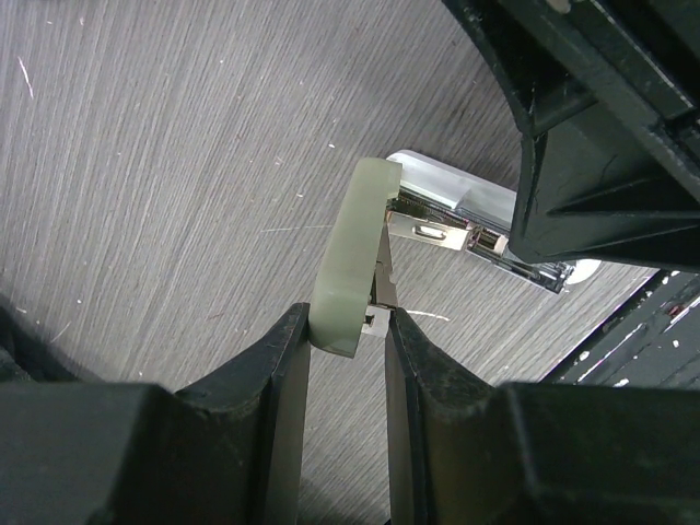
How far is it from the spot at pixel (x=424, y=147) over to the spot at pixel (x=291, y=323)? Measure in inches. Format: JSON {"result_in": 5}
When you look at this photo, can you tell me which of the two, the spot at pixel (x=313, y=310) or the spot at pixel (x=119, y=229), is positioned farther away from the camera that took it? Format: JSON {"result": "spot at pixel (x=119, y=229)"}
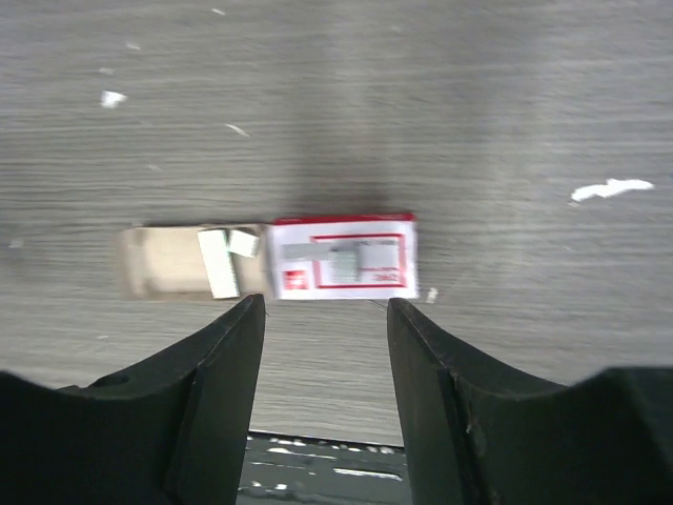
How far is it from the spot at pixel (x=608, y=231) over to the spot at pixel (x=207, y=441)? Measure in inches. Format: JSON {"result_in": 7}
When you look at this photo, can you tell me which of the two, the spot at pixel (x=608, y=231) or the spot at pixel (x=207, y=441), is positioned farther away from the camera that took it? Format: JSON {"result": "spot at pixel (x=608, y=231)"}
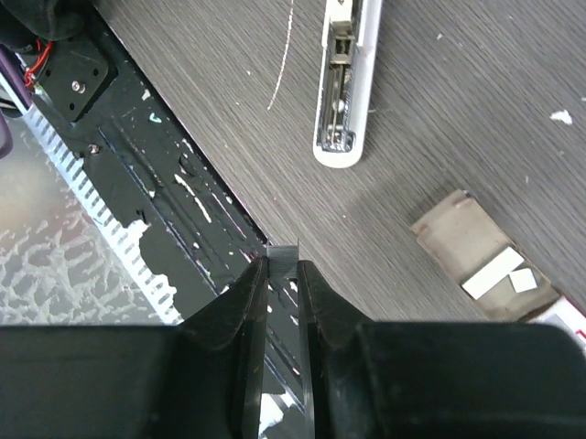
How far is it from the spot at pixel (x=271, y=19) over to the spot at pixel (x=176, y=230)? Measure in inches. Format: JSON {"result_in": 7}
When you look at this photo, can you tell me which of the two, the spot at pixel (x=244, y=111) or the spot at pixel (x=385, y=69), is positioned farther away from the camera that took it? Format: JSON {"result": "spot at pixel (x=244, y=111)"}
